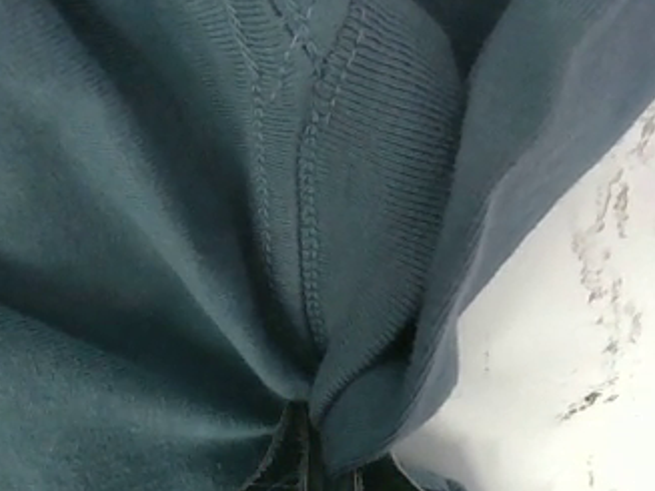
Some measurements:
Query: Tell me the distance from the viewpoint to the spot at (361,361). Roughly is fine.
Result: 13 centimetres
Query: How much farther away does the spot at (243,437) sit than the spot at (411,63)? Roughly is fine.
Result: 3 centimetres
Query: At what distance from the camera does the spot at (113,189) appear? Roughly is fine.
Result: 13 centimetres
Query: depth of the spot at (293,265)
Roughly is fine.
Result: 13 centimetres
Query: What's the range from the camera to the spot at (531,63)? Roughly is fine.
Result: 11 centimetres
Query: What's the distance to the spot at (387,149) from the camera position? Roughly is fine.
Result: 12 centimetres
